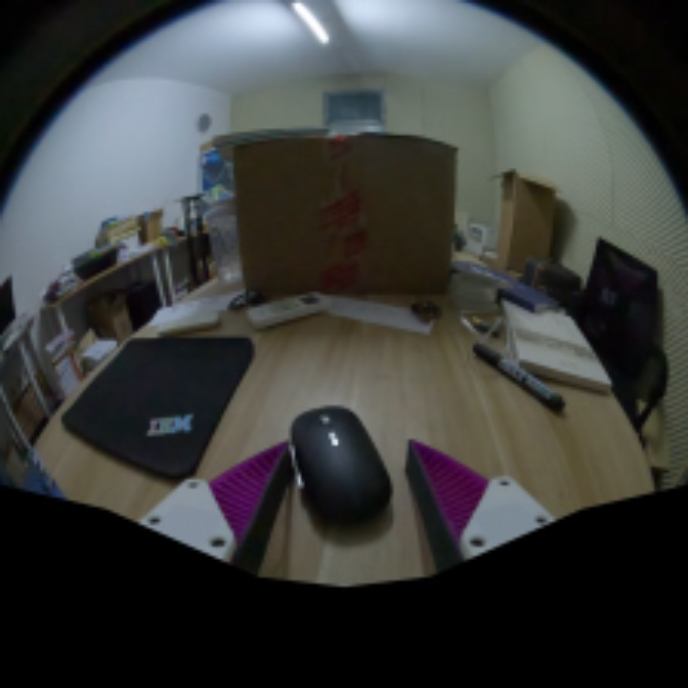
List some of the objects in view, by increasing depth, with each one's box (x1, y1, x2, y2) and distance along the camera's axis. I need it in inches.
- black computer mouse: [292, 405, 393, 522]; 5.4 in
- black mouse pad: [61, 338, 252, 479]; 9.2 in
- black marker pen: [473, 344, 565, 412]; 10.7 in
- white book: [504, 301, 611, 393]; 12.1 in
- white power strip: [157, 313, 221, 338]; 15.5 in
- white paper sheet: [326, 295, 433, 335]; 16.3 in
- white power strip: [246, 292, 326, 329]; 16.4 in
- large brown cardboard box: [233, 135, 458, 295]; 16.9 in
- white paper sheet: [147, 292, 243, 326]; 19.0 in
- clear plastic container: [203, 200, 243, 283]; 20.7 in
- tall brown cardboard box: [488, 169, 556, 273]; 55.3 in
- tall brown cardboard box: [138, 209, 163, 243]; 71.8 in

